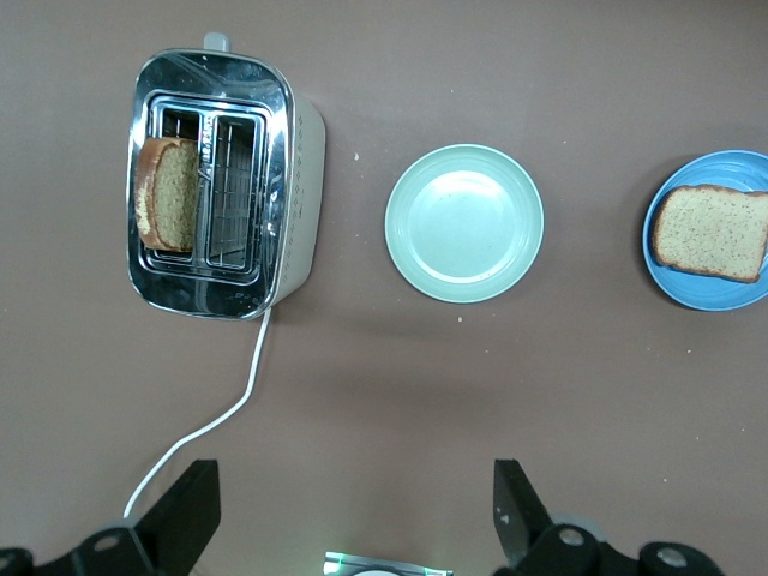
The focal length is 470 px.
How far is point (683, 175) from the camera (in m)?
0.572
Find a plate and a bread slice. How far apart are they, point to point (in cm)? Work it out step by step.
Plate: at (465, 213), depth ~ 59.9 cm
Bread slice: at (711, 228), depth ~ 56.9 cm
Gap in the image plane ~ 30.1 cm
Depth gap = 59.9 - 56.9 = 3.0 cm
Total distance = sqrt(gap in the image plane**2 + depth gap**2) = sqrt(30.1**2 + 3.0**2) = 30.2 cm
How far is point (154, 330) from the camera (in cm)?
65.5
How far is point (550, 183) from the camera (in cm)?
59.2
